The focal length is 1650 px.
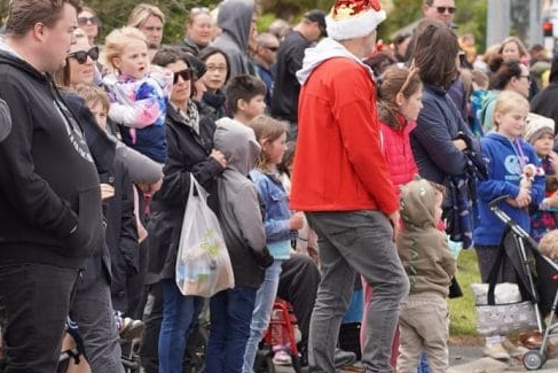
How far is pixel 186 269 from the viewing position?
890 cm

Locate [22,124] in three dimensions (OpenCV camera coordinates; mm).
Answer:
(-1008, -243, 6466)

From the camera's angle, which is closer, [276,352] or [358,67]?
[358,67]

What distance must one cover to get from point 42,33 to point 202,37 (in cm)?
563

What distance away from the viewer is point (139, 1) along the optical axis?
16.6 m

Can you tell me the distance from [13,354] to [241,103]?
12.8 feet

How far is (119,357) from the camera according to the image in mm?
7537

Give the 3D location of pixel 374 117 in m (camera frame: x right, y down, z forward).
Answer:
(0.50, -0.36, 8.72)

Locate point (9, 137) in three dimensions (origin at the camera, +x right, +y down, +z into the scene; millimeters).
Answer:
(-1047, -191, 6399)

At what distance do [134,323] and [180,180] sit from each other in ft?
2.94

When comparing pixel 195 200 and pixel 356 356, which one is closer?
pixel 195 200

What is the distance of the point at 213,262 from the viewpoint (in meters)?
8.93

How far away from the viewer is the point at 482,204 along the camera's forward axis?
1123 centimetres

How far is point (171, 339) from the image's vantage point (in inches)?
359

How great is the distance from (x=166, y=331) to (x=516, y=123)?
344cm

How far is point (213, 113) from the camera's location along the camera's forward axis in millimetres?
10293

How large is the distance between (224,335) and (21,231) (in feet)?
9.92

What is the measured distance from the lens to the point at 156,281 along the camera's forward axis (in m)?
9.11

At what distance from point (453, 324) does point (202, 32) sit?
9.68 feet

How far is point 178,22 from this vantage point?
17723 millimetres

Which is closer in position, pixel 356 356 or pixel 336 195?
pixel 336 195
